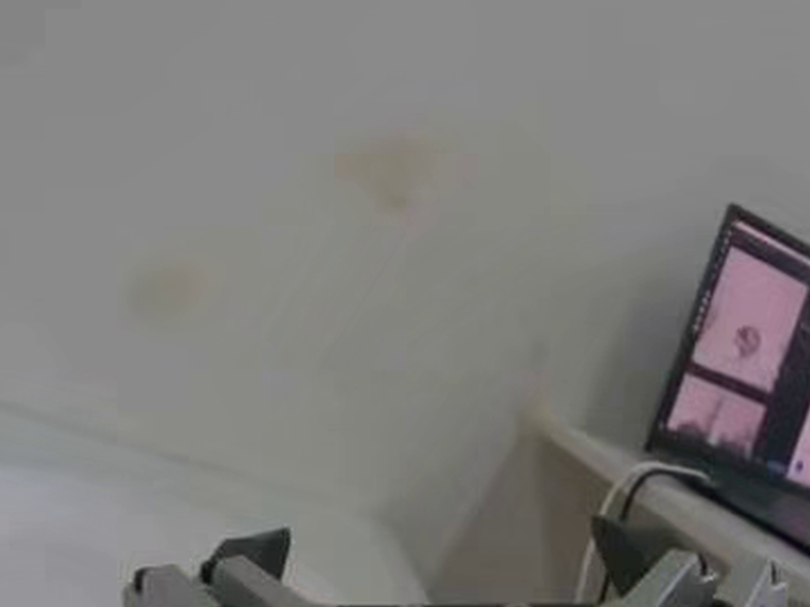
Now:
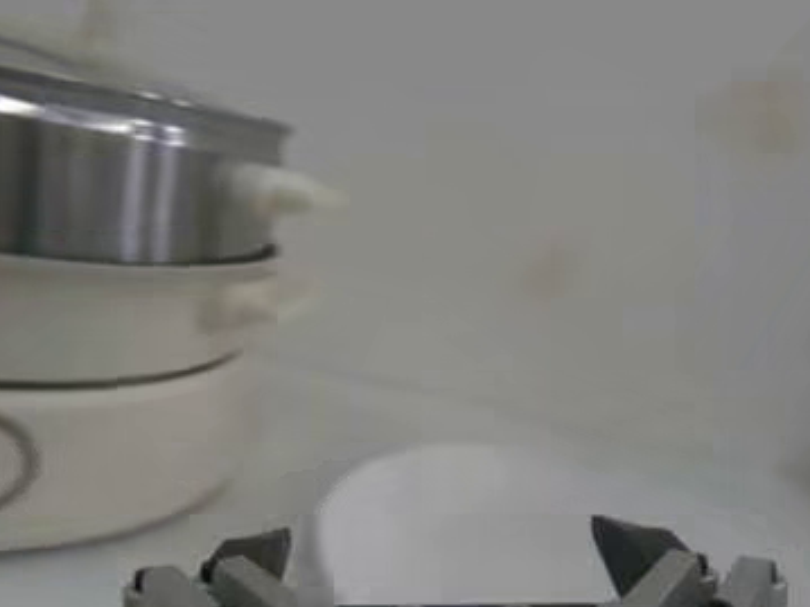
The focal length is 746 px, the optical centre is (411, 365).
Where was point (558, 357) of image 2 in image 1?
[161, 388]
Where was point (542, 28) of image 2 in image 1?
[179, 44]
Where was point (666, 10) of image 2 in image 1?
[305, 60]
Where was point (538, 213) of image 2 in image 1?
[154, 233]
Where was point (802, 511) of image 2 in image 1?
[379, 559]
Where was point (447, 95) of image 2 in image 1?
[65, 88]
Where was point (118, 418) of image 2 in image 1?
out of view
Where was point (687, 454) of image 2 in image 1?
[285, 499]
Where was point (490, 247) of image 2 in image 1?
[97, 260]
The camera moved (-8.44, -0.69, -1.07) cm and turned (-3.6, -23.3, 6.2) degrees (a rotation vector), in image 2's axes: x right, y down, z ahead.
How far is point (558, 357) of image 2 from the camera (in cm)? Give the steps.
Match in image 1: (161, 388)
Lens distortion: small
Without the rotation = (161, 388) rotated by (3.6, 23.3, -6.2) degrees = (474, 350)
Parallax in x = 474 − 558 = -84 px
Pixels from centre = 474 − 411 = 63 px
Depth = (focal length × move right − pixels from centre × move ahead) / parallax = (746 × (-8.44) − 63 × (-1.07)) / (-84) = (-6296.24 − (-67.41)) / (-84) = -6228.83 / (-84) = 74.2 cm
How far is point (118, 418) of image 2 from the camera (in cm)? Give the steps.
Match in image 1: out of view, so can't triangulate
Depth by eye ≈ 35.9 cm
